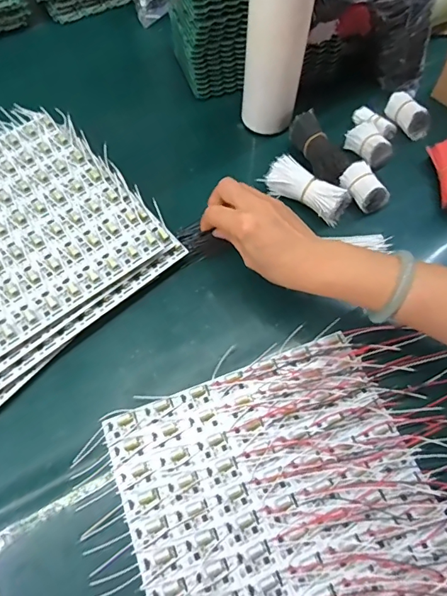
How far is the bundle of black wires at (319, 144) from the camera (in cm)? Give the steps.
Edge pixels: (292, 120), (338, 181)
Actual size ≈ 9.1 cm
Size in the image = √((338 − 292)² + (181 − 120)²) = 76 px
Focal length ≈ 470 px
Distance from the camera = focal length × actual size ÷ size in the image = 470 × 9.1 ÷ 76 = 56.3 cm
